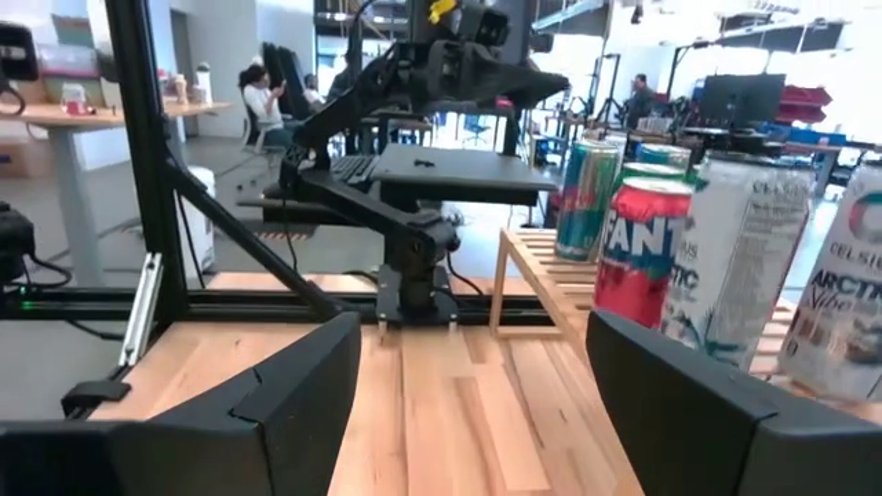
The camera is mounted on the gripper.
The blue-tabbed can at (x=589, y=177) is positioned to the gripper's right.
Relative to my fingers, the white can at (x=831, y=352) is on my right.
In the gripper frame, the vertical correction needed to align with the white can at (x=831, y=352) is 0.110 meters down.
